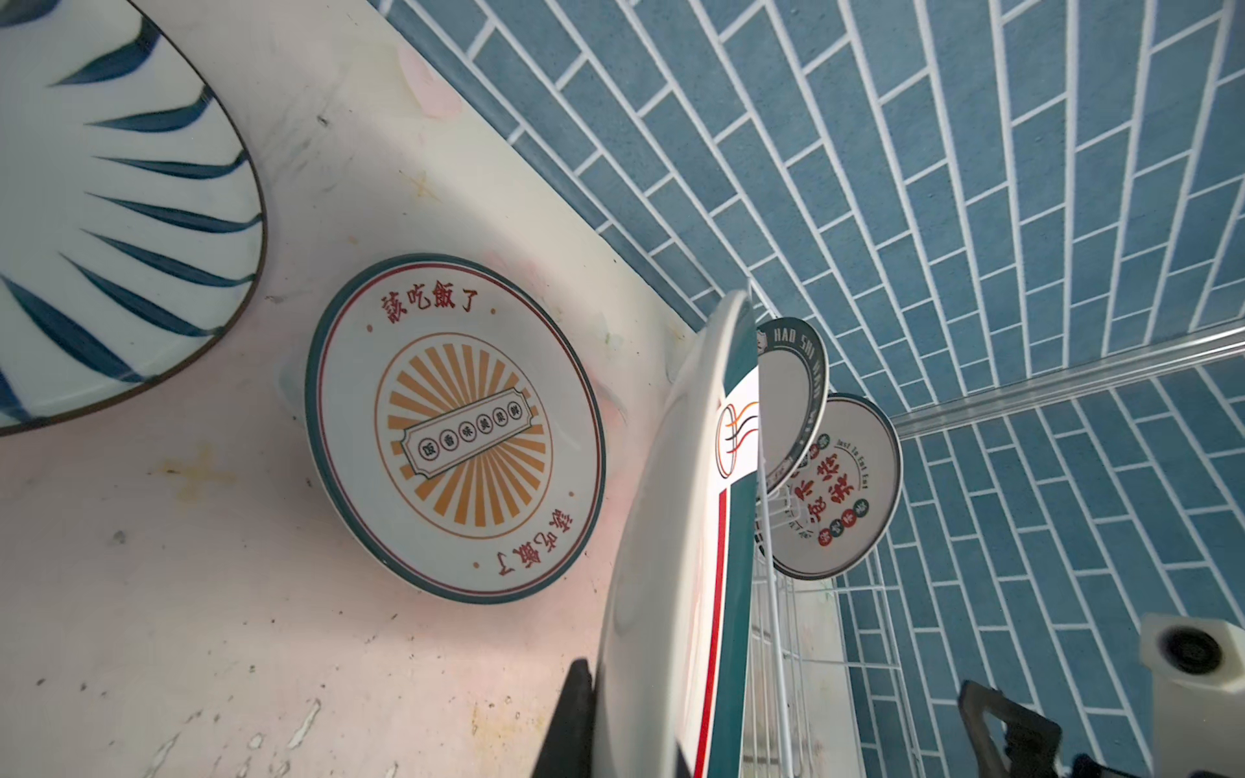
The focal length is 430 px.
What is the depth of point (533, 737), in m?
0.256
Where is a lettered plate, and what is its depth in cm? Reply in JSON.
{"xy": [456, 433], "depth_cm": 26.5}
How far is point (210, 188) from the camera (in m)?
0.200
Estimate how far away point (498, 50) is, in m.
0.360
